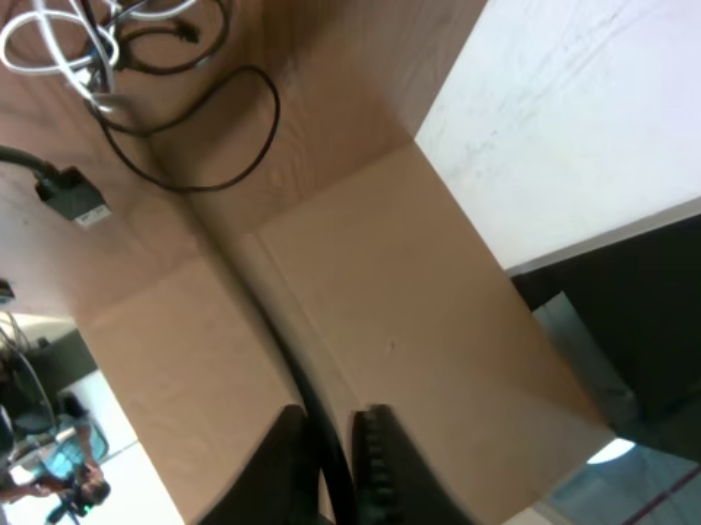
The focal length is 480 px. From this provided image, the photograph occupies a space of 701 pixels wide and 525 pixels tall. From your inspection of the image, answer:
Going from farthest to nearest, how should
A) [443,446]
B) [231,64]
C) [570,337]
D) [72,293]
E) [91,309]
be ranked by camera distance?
1. [570,337]
2. [443,446]
3. [91,309]
4. [72,293]
5. [231,64]

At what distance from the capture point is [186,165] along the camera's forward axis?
584mm

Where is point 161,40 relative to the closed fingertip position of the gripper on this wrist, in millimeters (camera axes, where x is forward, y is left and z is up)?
(276, 147, 211)

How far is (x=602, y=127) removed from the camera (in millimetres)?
596

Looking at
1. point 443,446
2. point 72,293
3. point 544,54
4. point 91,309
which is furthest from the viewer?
point 443,446

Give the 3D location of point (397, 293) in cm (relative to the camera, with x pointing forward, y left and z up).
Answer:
(100.8, -9.9, -6.6)

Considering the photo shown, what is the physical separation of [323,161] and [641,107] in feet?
1.621

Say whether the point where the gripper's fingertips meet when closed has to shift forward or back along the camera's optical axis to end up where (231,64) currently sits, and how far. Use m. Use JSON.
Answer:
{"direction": "forward", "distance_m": 0.356}

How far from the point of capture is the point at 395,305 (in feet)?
3.291

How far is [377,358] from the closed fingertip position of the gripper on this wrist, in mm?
904

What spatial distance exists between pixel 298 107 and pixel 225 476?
71.5 centimetres

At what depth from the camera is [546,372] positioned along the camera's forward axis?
1.006 metres

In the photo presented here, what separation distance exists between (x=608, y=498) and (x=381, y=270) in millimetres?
2734

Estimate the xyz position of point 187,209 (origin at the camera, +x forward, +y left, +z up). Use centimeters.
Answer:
(71.4, 24.8, 8.1)

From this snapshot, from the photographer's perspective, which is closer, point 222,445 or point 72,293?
point 72,293

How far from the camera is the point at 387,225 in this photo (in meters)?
1.031

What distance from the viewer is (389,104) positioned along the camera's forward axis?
2.576 ft

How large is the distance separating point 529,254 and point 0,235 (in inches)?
32.67

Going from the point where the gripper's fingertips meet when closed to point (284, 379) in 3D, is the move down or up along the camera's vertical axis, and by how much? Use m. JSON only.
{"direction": "down", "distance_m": 0.206}

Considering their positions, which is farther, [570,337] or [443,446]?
[570,337]

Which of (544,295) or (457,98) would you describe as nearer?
(457,98)

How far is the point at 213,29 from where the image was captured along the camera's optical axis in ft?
1.291

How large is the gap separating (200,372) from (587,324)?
2.615ft

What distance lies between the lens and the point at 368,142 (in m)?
0.905

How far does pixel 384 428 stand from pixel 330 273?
92.5 centimetres

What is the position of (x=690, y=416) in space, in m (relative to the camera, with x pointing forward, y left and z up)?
(0.858, -0.608, -0.277)

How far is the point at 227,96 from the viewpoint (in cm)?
49.6
